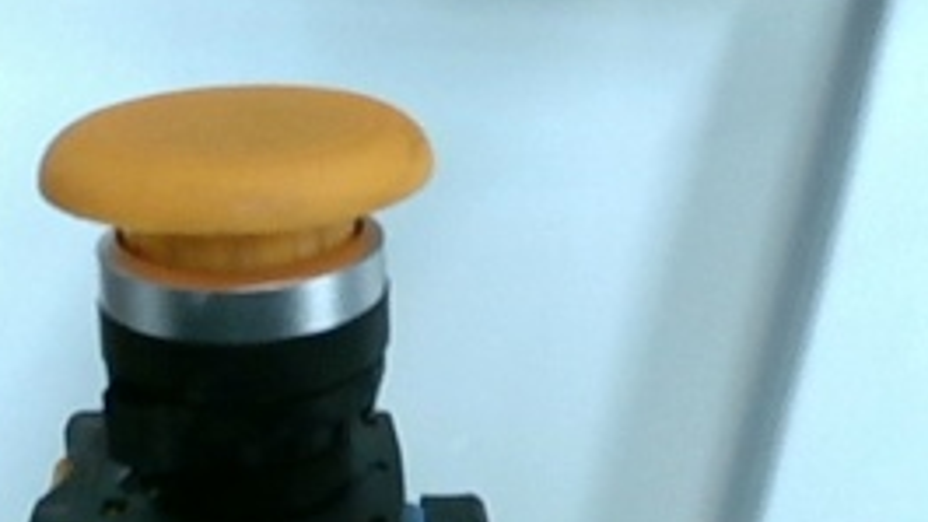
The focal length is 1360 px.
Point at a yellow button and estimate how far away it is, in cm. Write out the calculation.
Position in the image: (236, 180)
Endpoints: (44, 192), (428, 168)
Size in the image = sqrt((428 - 44)^2 + (192 - 168)^2) = 385 px
Physical size: about 4.0 cm
Depth = focal length * physical size / size in the image = 1360 * 4.0 / 385 = 14.1 cm
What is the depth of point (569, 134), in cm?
24.8
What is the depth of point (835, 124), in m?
0.225
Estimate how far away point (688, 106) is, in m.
0.239
